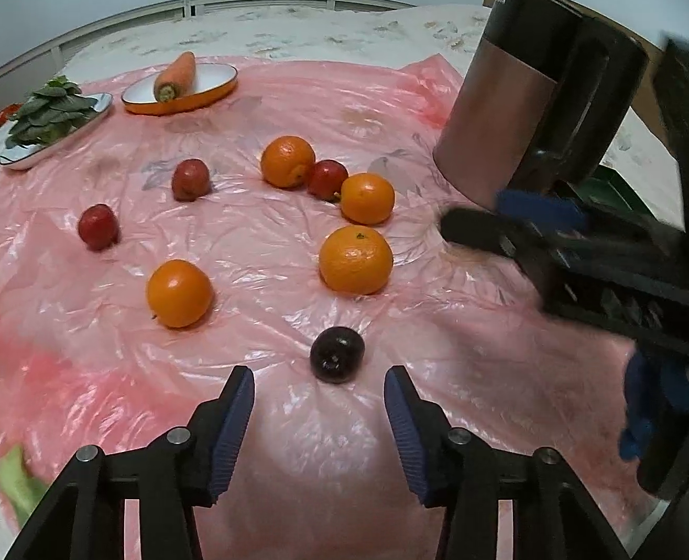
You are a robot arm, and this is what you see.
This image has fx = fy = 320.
Which object has the greater depth, the dark plum located at (337,354) or the spot at (297,102)?
The spot at (297,102) is the more distant one.
Depth estimate for the spot at (422,35), please. [inches]
I'd estimate 31.3 inches.
How much more distant than the pink plastic sheet located at (263,462) is the spot at (121,200)? [inches]
About 3.5 inches.
If you measured from the camera, would the spot at (304,485) or the orange dish located at (212,94) be closer?
The spot at (304,485), I think.
Camera distance of the spot at (220,428)? [inches]
That's 2.9 inches.
i need the depth for the spot at (381,428)
[inches]
It's roughly 5.4 inches from the lens.
